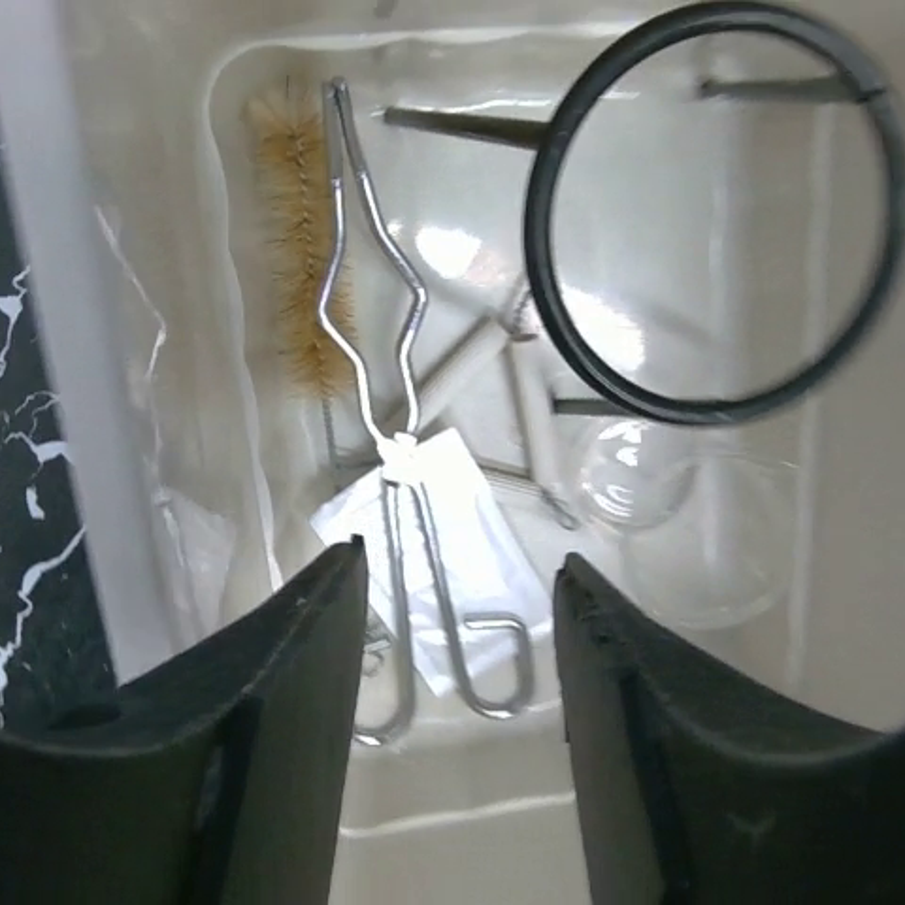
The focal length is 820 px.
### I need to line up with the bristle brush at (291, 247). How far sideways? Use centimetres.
Left by 5.5 centimetres.

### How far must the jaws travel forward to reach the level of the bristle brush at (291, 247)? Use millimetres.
140 millimetres.

